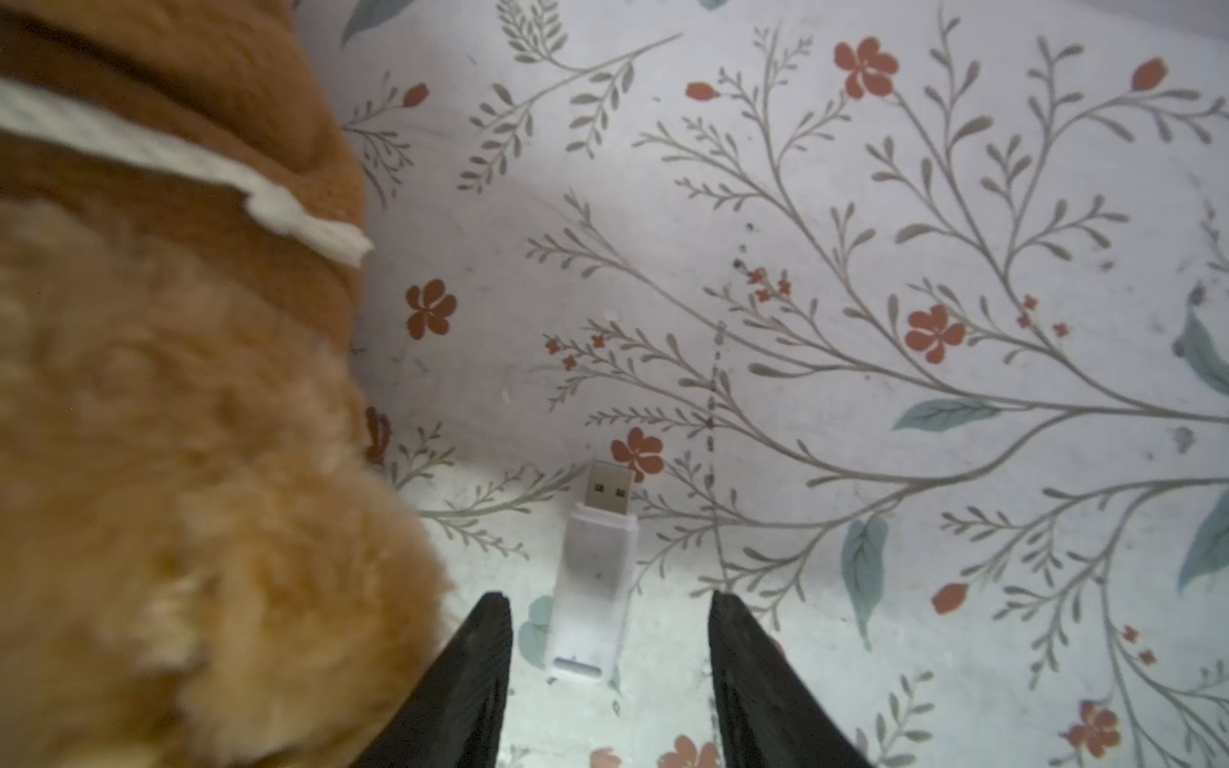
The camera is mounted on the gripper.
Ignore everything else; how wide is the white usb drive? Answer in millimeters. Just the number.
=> 21
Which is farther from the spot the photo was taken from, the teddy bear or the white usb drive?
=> white usb drive
